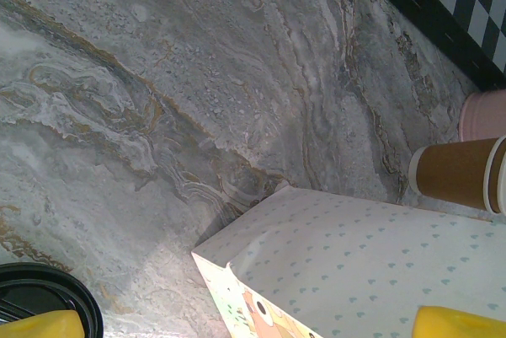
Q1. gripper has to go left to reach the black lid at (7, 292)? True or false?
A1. True.

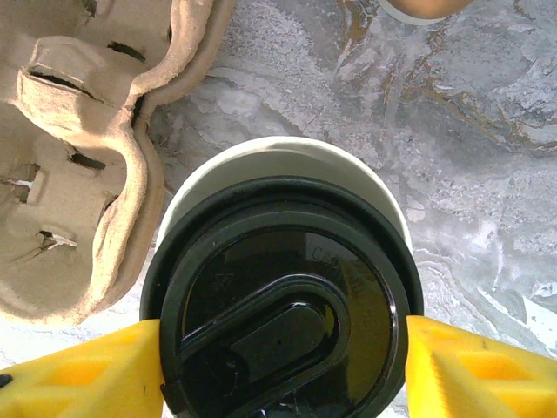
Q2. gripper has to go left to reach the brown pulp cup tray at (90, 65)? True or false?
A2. True.

